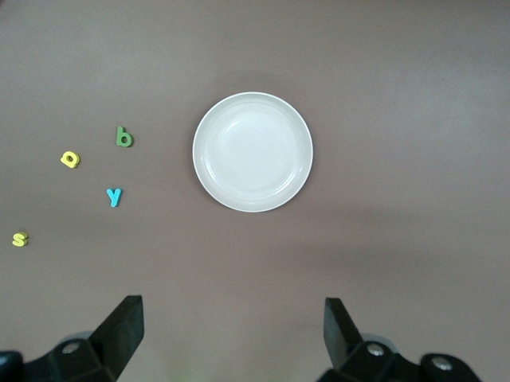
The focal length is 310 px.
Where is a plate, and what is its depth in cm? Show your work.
Location: (252, 142)
Opposite edges: (253, 92), (253, 212)
Span in pixels = 212 − 92 = 120 px
True span ≈ 19.8 cm
Depth = focal length × true span ÷ span in pixels = 310 × 19.8 ÷ 120 = 51.1 cm
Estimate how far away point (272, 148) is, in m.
0.528
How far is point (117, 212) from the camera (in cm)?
55.1
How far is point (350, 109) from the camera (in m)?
0.521
